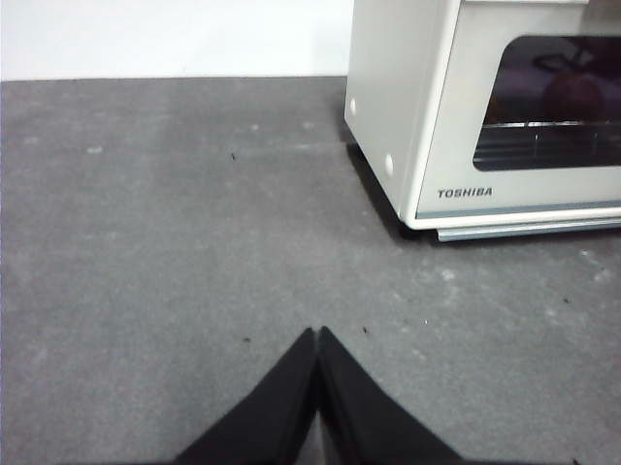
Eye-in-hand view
The spot at (12, 336) has a depth from the camera of 27 cm.
The spot at (17, 114) sits 55 cm from the camera.
The direct distance between the spot at (437, 284) and the spot at (6, 274) works out to 31 cm.
From the lens, the spot at (220, 118) is about 57 cm away.
